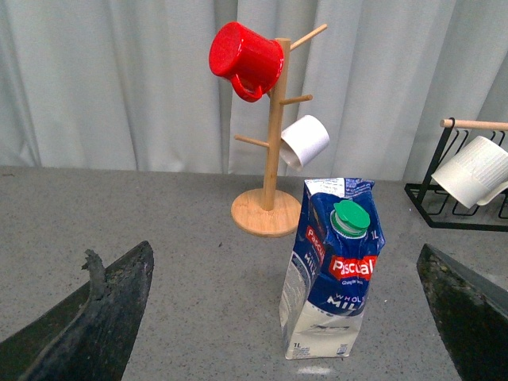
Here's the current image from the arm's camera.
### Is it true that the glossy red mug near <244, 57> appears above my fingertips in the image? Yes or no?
Yes.

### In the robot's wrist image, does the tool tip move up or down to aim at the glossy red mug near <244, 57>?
up

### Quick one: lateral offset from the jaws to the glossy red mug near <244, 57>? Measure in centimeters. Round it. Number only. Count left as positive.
2

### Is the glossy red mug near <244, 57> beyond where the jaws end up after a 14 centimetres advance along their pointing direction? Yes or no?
Yes.

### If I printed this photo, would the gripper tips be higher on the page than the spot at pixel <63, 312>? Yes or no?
Yes.

